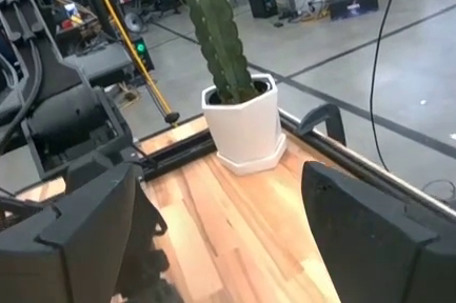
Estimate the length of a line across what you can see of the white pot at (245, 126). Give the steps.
True span ≈ 12.2 cm
Edges: (212, 135), (280, 116)
Span in the image = sqrt((280 - 212)^2 + (135 - 116)^2) = 71 px
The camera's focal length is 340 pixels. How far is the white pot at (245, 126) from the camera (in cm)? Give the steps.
Distance from the camera = focal length * true span / span in the image = 340 * 12.2 / 71 = 58.4 cm
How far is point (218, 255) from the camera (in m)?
0.470
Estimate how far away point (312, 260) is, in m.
0.415
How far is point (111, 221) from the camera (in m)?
0.080
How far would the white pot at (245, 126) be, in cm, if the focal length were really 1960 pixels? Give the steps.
Distance from the camera = focal length * true span / span in the image = 1960 * 12.2 / 71 = 336.8 cm
